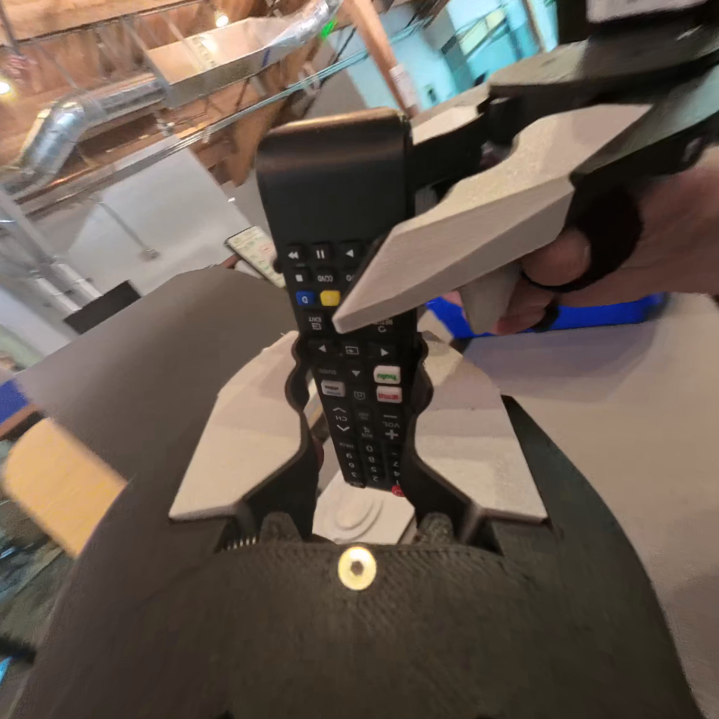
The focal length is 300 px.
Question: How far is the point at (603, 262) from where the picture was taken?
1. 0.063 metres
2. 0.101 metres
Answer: 2

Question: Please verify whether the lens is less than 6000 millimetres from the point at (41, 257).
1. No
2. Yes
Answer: 2

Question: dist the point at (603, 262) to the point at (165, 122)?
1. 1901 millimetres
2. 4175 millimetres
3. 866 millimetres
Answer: 2

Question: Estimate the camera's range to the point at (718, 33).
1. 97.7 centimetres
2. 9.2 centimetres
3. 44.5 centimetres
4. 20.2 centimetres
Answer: 2

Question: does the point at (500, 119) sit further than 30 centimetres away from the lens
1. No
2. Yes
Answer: 1

